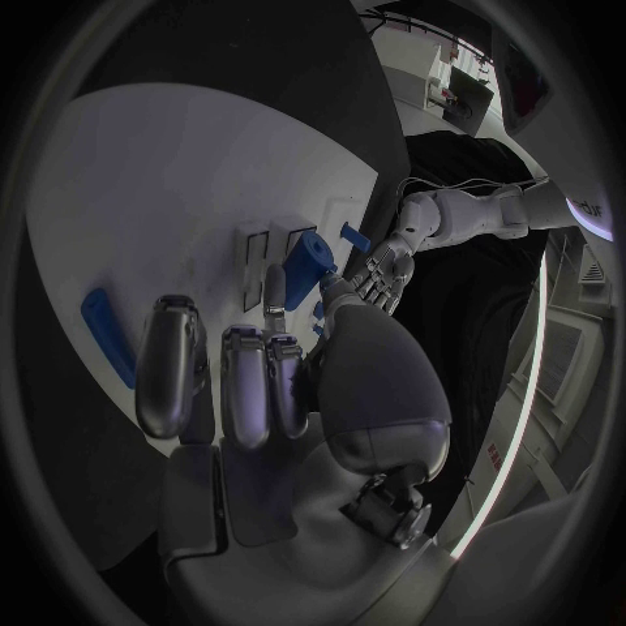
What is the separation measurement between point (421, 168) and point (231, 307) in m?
1.361

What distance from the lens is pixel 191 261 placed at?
95mm

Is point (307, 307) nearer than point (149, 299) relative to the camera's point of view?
No

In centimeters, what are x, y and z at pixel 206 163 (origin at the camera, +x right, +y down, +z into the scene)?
(-5.3, -6.2, 7.1)

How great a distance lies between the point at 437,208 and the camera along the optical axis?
315 mm

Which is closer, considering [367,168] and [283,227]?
[283,227]

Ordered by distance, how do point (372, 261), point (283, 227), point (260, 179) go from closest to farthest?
point (260, 179) → point (283, 227) → point (372, 261)

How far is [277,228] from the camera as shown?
5.71 inches

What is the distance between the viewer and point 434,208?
0.311 metres

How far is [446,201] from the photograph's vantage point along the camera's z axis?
12.09 inches

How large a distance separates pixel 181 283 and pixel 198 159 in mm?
62

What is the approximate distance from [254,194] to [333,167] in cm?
10.1

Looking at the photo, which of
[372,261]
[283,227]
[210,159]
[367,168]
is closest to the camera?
[210,159]

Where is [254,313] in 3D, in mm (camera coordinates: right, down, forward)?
(-56, 2, 181)

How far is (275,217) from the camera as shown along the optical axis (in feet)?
0.447

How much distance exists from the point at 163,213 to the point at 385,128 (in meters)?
0.349

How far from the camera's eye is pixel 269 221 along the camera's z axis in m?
0.133

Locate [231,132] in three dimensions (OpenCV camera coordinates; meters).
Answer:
(-0.041, -0.077, 0.071)

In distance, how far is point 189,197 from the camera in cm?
7.4

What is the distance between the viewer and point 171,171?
59 mm

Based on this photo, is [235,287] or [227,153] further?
[235,287]

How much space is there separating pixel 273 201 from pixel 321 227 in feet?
0.304

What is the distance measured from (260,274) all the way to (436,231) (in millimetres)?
402
